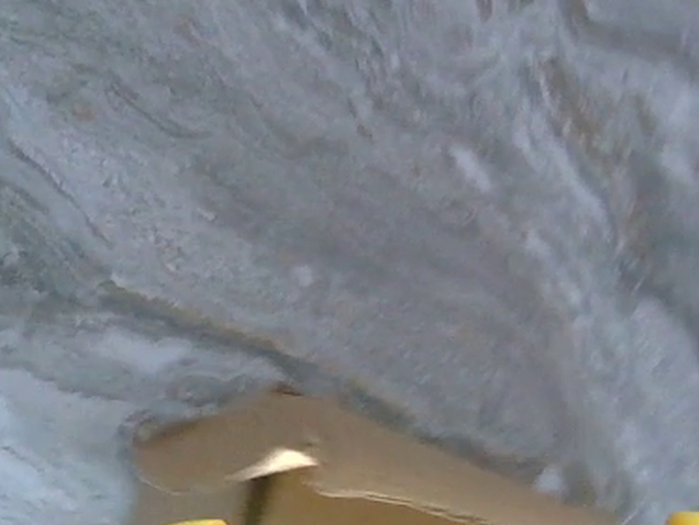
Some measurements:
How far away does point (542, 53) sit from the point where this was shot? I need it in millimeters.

432 millimeters

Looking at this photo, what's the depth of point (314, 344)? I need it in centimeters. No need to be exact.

36 centimeters

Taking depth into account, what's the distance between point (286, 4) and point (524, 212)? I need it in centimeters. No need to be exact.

17 centimeters

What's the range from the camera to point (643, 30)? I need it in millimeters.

464 millimeters

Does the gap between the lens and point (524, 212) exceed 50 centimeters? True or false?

False

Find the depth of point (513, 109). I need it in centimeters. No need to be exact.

42 centimeters

